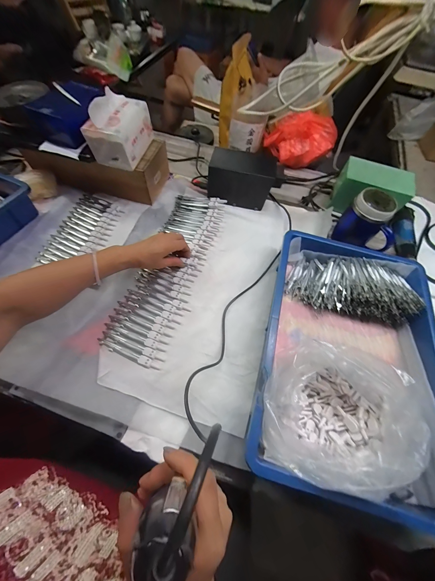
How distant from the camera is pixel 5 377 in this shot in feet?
1.220

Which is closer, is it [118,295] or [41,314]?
[41,314]

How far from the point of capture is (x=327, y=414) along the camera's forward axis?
0.377 metres

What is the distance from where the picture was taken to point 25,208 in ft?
1.757

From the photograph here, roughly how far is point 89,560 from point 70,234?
55.9 centimetres

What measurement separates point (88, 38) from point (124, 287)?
65.08 inches

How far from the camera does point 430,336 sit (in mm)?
401

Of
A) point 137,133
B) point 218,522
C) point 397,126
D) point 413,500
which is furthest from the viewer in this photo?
point 397,126

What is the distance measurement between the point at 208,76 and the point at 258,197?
1.128 metres

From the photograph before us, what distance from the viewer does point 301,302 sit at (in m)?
0.490

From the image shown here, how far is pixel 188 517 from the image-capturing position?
0.086 meters

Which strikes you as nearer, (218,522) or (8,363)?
(218,522)

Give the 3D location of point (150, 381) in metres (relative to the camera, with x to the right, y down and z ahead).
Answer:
(-0.117, 0.157, 0.395)

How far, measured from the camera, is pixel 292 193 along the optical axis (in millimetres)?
690

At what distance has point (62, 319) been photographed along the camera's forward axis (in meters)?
0.447

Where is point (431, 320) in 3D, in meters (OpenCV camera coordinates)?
(0.385, 0.054, 0.410)

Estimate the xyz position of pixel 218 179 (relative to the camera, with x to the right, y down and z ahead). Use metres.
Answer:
(0.003, -0.278, 0.572)

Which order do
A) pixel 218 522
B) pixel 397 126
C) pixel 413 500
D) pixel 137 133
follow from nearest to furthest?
pixel 218 522
pixel 413 500
pixel 137 133
pixel 397 126

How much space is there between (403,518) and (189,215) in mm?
640

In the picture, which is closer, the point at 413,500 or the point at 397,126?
the point at 413,500

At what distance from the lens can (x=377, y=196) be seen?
0.488m

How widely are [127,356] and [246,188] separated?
48.7cm

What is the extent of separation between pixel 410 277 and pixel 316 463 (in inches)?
16.73
